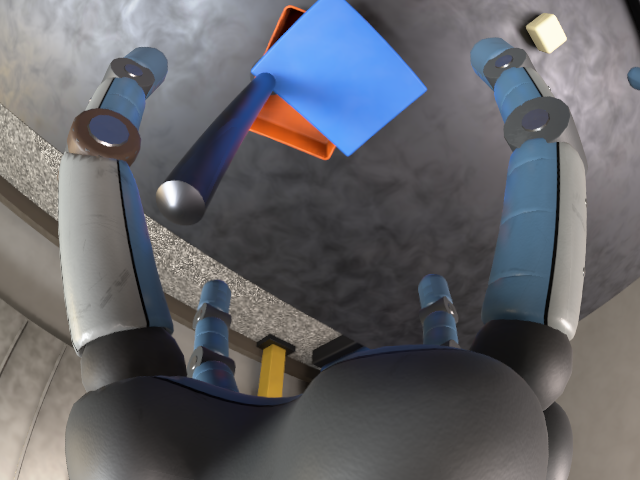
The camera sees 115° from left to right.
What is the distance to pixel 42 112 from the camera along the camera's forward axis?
416 millimetres

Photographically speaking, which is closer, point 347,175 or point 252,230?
point 347,175

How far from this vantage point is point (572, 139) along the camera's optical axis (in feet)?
0.201

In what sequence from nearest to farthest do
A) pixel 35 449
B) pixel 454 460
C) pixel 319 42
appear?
pixel 454 460 → pixel 319 42 → pixel 35 449

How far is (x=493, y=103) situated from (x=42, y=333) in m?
2.083

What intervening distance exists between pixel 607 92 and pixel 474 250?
443 millimetres

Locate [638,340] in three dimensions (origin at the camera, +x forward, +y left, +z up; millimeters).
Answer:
(1674, -2749, -867)

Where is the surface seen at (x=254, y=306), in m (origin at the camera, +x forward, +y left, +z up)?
(2.110, 0.445, -0.452)

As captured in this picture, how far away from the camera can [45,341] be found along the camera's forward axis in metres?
1.212

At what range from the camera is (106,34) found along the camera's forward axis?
349 mm

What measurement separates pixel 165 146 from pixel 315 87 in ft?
0.930

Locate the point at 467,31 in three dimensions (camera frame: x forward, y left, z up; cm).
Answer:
(36.1, -21.4, 30.3)

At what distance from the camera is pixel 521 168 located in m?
0.066

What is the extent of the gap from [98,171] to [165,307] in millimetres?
36

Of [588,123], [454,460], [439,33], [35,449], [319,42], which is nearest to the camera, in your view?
[454,460]

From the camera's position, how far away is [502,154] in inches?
19.20

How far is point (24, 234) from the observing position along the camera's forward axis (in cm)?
148.8

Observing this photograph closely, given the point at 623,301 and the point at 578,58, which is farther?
the point at 623,301

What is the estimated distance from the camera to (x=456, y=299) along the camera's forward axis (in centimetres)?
73.9

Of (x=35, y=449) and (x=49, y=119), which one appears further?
(x=35, y=449)

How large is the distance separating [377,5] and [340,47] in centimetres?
10.1

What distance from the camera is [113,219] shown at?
5.9 centimetres

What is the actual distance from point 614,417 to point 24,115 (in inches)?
142.87
